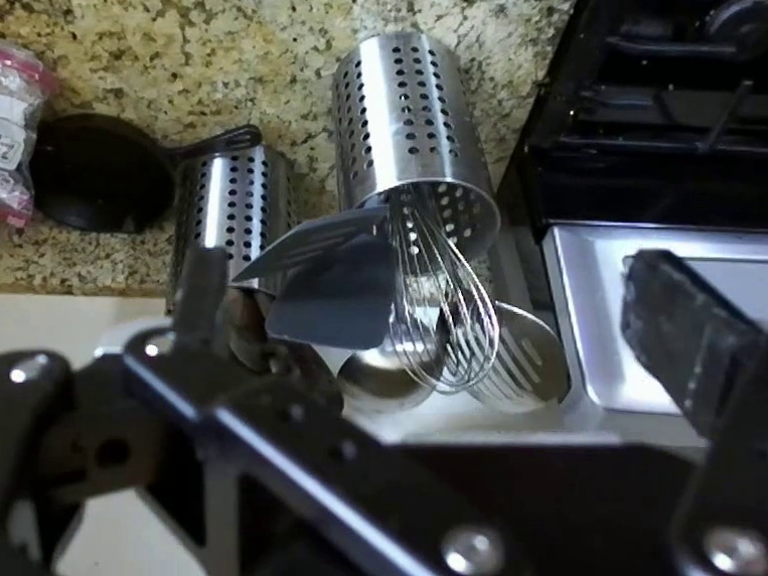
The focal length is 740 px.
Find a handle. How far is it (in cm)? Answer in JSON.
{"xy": [236, 139], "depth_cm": 71.1}
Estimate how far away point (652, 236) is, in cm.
64.7
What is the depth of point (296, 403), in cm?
9.4
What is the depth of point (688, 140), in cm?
70.9
